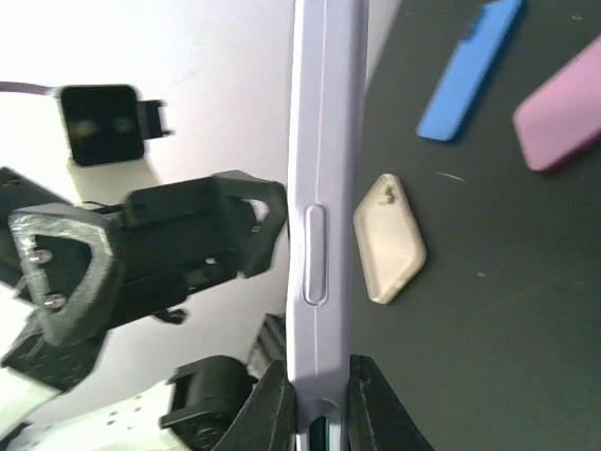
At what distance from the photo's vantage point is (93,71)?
0.646 m

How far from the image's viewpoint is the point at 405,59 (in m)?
0.582

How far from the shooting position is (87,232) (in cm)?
16.1

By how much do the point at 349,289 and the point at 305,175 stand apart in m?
0.023

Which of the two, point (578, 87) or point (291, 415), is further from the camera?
point (578, 87)

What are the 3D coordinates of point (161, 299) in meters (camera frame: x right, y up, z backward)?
(-0.075, -0.040, -0.224)

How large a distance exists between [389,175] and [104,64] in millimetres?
481

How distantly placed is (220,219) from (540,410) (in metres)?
0.214

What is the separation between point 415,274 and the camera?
381mm

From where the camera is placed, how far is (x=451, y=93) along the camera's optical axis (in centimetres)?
42.0

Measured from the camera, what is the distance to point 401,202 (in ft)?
1.435

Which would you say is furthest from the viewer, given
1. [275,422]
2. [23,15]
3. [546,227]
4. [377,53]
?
[377,53]

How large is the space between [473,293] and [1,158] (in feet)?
2.062

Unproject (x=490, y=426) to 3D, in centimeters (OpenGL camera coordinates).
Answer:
(11.9, -12.5, -25.1)

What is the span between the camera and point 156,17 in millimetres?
662

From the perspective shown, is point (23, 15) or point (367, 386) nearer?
point (367, 386)

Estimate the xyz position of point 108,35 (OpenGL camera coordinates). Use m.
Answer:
(-0.296, 0.293, -0.646)

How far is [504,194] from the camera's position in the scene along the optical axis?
1.027 ft

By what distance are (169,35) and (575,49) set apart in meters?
0.580

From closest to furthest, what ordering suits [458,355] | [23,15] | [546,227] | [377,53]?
[546,227] < [458,355] < [23,15] < [377,53]

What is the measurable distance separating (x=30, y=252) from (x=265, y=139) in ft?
1.856

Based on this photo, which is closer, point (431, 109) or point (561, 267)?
point (561, 267)

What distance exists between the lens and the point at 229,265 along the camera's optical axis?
25.8 cm
